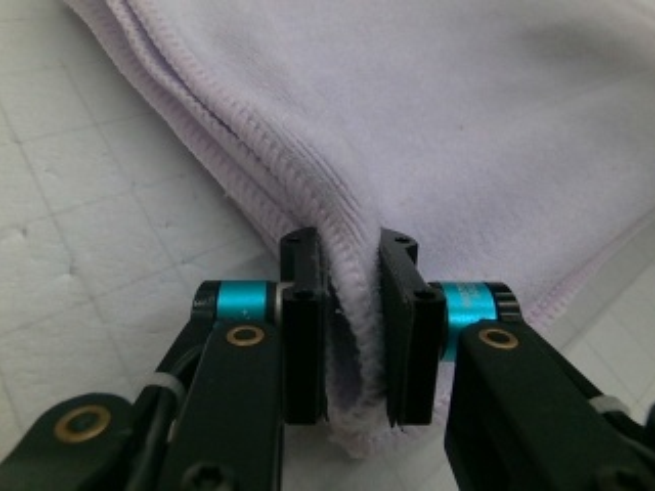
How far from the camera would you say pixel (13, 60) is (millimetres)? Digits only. 119
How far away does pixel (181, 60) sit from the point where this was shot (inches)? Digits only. 3.9
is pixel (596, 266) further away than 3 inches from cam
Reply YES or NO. YES
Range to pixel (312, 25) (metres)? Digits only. 0.168
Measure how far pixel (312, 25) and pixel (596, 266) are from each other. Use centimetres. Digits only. 13.6
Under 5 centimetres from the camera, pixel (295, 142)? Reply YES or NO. NO
